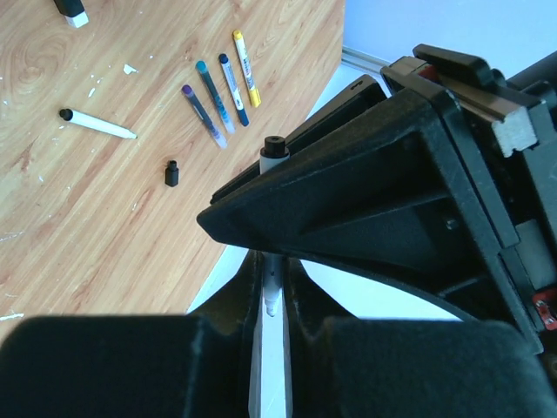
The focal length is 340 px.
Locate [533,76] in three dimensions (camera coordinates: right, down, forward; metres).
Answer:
(0.077, -0.039, 0.101)

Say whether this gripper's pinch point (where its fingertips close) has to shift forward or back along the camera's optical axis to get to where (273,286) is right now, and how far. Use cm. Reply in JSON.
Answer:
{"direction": "back", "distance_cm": 1.9}

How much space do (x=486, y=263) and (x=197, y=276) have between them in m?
0.62

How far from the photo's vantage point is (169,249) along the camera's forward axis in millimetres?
520

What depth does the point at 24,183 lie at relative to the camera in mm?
265

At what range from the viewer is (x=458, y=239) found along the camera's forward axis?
111mm

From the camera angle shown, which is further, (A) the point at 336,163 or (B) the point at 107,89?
(B) the point at 107,89

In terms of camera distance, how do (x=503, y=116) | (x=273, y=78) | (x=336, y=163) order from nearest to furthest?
(x=503, y=116) → (x=336, y=163) → (x=273, y=78)

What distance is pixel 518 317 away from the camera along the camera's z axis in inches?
4.38

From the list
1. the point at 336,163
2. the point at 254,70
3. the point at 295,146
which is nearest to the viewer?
the point at 336,163

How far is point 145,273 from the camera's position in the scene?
49.0cm

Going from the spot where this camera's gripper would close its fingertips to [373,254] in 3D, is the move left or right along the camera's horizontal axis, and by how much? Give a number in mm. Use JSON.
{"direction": "right", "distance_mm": 41}

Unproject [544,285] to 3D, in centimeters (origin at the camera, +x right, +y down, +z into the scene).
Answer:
(8.7, 2.5, 10.8)

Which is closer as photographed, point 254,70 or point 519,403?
point 519,403

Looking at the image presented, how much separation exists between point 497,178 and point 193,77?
1.178 feet

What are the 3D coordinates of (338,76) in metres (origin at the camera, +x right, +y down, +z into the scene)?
(0.165, -0.342, 0.883)

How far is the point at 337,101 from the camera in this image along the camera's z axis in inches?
4.98

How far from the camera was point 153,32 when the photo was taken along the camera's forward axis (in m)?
0.31

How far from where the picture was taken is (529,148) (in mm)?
77

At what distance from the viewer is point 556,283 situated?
0.11 metres

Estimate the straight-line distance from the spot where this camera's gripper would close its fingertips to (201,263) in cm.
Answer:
53.4

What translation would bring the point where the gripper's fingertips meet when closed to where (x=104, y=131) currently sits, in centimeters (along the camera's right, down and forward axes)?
(-14.9, -8.7, 15.5)

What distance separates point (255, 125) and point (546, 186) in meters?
0.54

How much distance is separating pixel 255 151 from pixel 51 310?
409 mm

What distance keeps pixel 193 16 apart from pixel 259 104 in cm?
20.7

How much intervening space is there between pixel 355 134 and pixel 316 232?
0.121 ft

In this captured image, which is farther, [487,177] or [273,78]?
[273,78]
